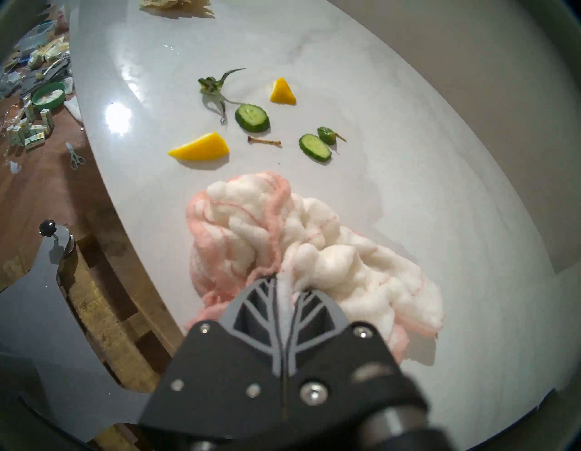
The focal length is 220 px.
Query: What width must the gripper clear to close on the cucumber slice at [253, 119] (meters)? Round it.
Result: approx. 0.03 meters
Query: Depth check: which is nearer the camera, the lemon wedge at [210, 146] or the cucumber slice at [253, 119]?
Result: the lemon wedge
Query: How long would a straight line from the cloth at [253, 229] to the lemon wedge at [210, 146] be (meters)? Round it.
Result: approx. 0.07 meters
Query: Find the distance between the cloth at [253, 229] and the camera. [meters] Round it.
Result: approx. 0.10 meters
